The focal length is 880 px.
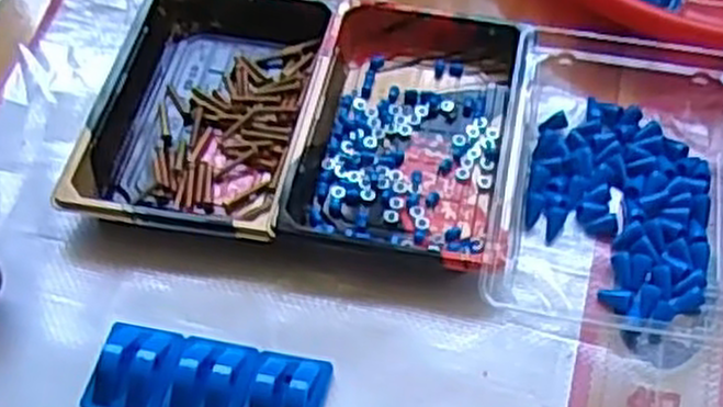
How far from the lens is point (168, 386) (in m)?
0.381

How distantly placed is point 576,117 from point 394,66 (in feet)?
0.347

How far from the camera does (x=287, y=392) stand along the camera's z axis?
1.214ft

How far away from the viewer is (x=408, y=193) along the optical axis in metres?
0.446

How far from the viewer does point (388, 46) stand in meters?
0.510

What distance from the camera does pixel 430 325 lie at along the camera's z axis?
401 mm

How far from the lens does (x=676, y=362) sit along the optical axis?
38.3 centimetres

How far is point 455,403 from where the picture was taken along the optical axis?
37.5 centimetres

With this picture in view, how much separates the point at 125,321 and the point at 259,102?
0.143 meters

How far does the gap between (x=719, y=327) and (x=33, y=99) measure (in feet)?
1.243

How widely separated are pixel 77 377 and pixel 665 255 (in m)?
0.278

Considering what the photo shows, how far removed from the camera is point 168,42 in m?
0.528

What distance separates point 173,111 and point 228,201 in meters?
0.070

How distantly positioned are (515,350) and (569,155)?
11.5 centimetres

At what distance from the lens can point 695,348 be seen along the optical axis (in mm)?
388

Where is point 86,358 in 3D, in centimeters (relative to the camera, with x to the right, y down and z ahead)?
(-12.3, 7.0, 39.8)

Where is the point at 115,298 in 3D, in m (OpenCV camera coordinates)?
(-0.115, 0.046, 0.421)

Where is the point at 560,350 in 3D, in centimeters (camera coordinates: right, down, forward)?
(9.1, 6.8, 39.2)
